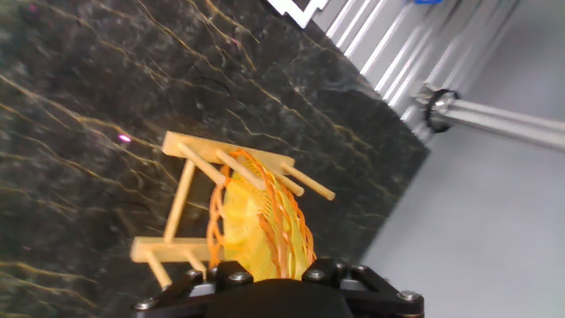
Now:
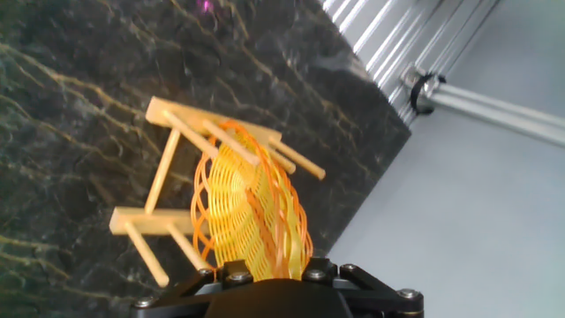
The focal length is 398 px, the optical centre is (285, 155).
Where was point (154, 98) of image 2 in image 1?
[168, 132]
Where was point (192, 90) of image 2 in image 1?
[205, 122]
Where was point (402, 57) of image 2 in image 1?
[413, 76]
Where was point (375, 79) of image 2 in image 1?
[386, 99]
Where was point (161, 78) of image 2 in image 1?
[174, 113]
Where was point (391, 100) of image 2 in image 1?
[406, 119]
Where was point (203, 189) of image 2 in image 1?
[219, 216]
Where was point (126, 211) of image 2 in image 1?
[146, 240]
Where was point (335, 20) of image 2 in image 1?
[339, 46]
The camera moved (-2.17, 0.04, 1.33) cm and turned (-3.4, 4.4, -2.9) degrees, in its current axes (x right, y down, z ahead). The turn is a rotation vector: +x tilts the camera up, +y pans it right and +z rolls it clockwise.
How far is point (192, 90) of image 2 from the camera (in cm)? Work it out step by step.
In image 1: (205, 122)
Lens distortion: small
Corrected for the turn = (205, 122) rotated by (3.4, -4.4, 2.9) degrees = (174, 92)
Disparity in x = 174 - 192 = -18 px
Pixels from centre = 174 - 285 = -111 px
Depth = (focal length * move right - pixels from centre * move ahead) / disparity = (398 * (-2.17) - (-111) * 1.33) / (-18) = (-863.66 - (-147.63)) / (-18) = -716.03 / (-18) = 39.8 cm
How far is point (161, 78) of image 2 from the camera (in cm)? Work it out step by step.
In image 1: (174, 113)
Lens distortion: small
Corrected for the turn = (174, 113) rotated by (3.4, -4.4, 2.9) degrees = (142, 81)
Disparity in x = 142 - 161 = -19 px
Pixels from centre = 142 - 285 = -143 px
Depth = (focal length * move right - pixels from centre * move ahead) / disparity = (398 * (-2.17) - (-143) * 1.33) / (-19) = (-863.66 - (-190.19)) / (-19) = -673.47 / (-19) = 35.4 cm
